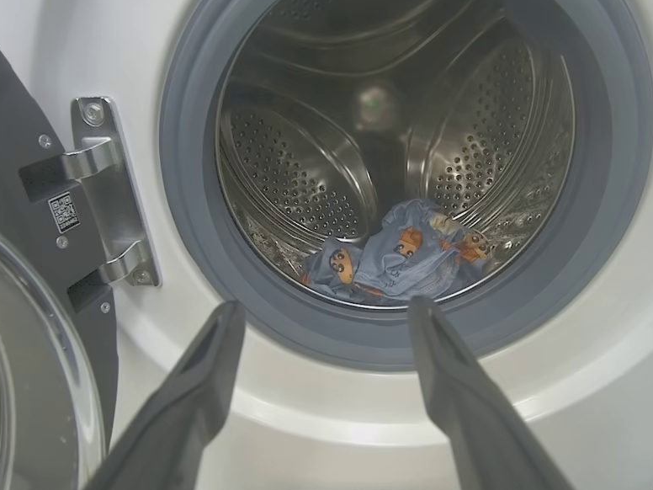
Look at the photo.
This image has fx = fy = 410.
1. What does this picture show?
It shows a gripper in front of an open front-loading machine with a metal drum that holds a crumpled blue cloth with an orange pattern.
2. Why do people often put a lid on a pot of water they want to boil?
A lid traps heat, so the water boils faster.
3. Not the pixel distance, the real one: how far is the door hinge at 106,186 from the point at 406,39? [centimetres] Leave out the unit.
43.2
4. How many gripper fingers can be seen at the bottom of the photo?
There are two gripper fingers.
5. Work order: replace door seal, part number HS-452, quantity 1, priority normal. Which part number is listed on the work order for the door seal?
Part number HS-452.
